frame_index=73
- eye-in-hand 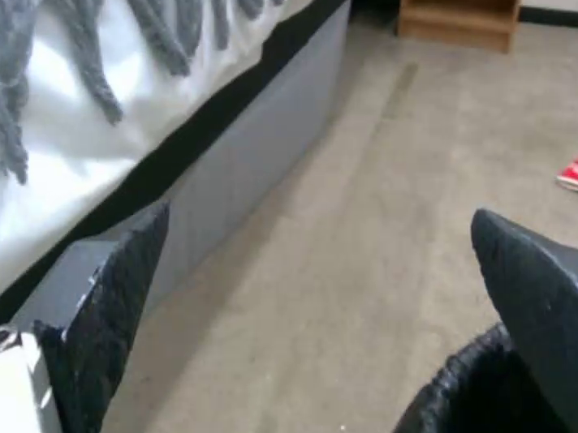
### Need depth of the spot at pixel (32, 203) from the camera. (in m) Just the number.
0.286

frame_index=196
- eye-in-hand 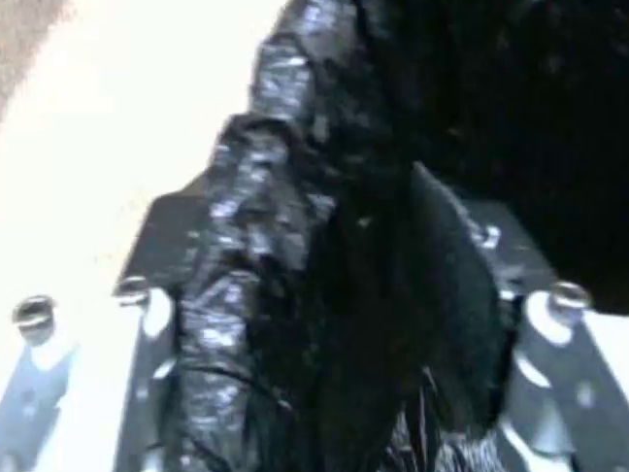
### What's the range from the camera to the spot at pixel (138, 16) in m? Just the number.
0.414

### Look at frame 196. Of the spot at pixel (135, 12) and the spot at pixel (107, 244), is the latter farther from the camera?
No

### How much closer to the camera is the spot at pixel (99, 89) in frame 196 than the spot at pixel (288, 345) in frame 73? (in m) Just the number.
0.238

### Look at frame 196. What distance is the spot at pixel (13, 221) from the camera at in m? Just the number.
0.351

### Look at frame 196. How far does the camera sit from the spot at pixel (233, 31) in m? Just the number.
0.411

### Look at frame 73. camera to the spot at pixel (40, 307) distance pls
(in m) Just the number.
0.090

